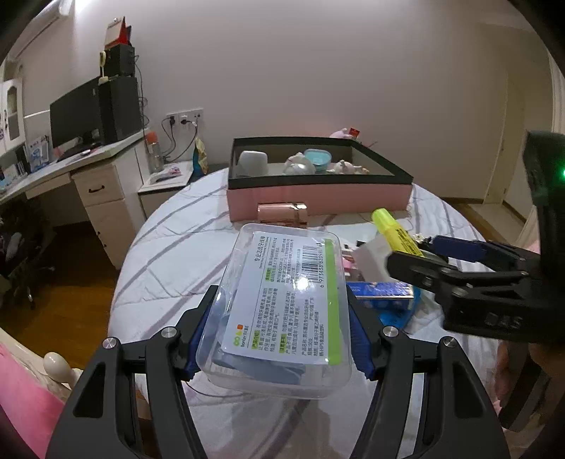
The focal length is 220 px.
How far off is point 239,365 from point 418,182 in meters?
2.207

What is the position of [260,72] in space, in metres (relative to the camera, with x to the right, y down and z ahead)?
(-0.103, -0.966, 1.050)

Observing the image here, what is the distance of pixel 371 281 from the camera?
17.9 centimetres

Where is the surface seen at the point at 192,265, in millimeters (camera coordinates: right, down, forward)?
(-86, 33, 207)

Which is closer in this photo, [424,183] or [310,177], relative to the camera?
[310,177]

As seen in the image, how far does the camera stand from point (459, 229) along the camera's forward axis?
26.6 centimetres

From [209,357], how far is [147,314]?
0.421 ft

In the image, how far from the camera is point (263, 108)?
3.937 ft

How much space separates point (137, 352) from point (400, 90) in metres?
1.882

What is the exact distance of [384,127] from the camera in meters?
1.371

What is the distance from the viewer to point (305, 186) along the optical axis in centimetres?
26.4

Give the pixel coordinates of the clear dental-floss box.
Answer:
[282,303]

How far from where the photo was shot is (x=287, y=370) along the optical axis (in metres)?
0.065

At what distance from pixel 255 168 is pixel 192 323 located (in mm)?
295

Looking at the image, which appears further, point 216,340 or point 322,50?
point 322,50

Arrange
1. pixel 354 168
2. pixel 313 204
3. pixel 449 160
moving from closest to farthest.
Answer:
pixel 313 204 → pixel 354 168 → pixel 449 160

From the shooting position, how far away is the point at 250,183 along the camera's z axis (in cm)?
25.3

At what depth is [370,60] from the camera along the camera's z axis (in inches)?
41.48
